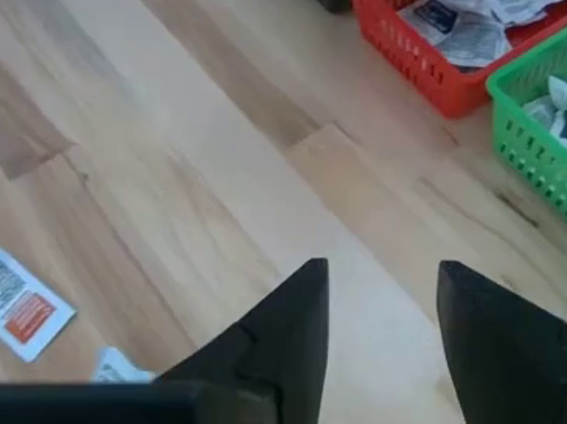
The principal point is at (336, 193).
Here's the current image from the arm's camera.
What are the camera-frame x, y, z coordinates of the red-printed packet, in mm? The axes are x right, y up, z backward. -160, -57, -250
